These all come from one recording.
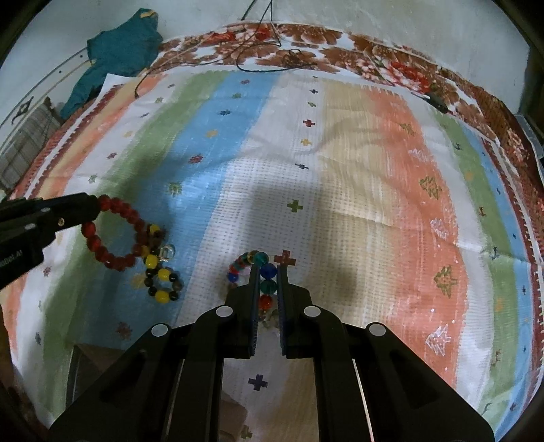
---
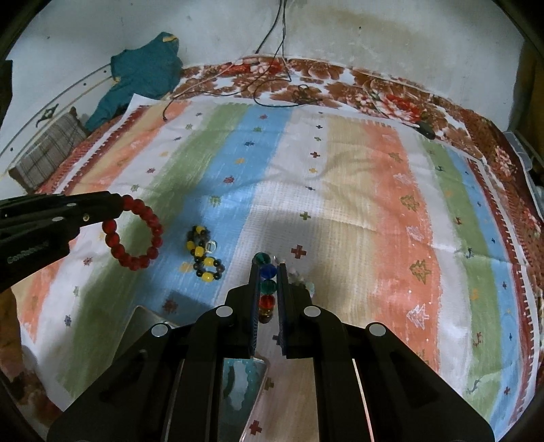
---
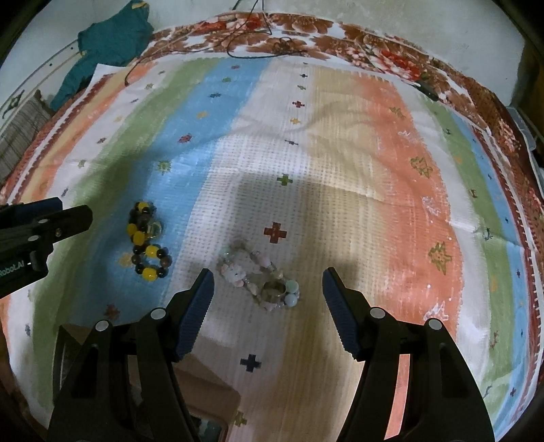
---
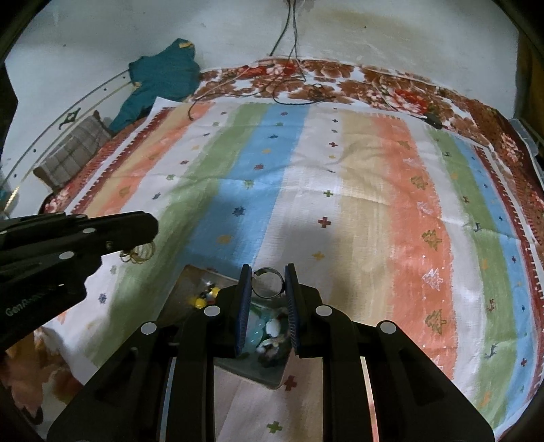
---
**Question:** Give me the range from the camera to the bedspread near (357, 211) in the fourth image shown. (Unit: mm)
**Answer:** Approximately 319 mm.

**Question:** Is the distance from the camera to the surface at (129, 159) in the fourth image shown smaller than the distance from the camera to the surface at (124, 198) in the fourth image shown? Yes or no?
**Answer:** no

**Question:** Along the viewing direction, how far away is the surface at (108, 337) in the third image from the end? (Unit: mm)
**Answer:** Its depth is about 187 mm.

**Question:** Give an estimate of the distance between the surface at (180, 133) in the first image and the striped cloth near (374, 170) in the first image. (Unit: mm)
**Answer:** Around 296 mm, point to point.

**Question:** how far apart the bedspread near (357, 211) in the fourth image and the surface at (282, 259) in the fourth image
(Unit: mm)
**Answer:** Close to 146 mm.

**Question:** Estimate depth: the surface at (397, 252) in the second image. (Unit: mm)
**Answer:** I'd estimate 268 mm.

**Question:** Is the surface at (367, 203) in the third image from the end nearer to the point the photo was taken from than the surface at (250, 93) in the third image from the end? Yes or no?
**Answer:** yes

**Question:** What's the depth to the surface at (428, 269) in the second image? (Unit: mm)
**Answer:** Approximately 249 mm.

